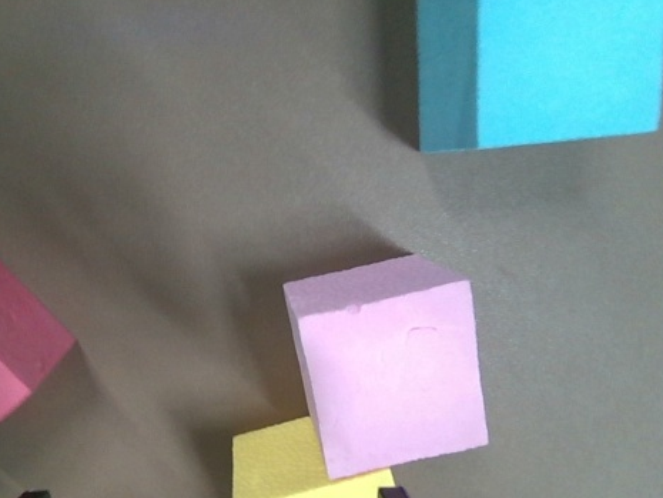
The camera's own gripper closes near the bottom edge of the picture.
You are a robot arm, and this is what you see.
end effector lateral offset to the cyan block at pixel <542, 43>: right 4 in
Cam view up-or-down from the tool axis for the cyan block at pixel <542, 43>: up
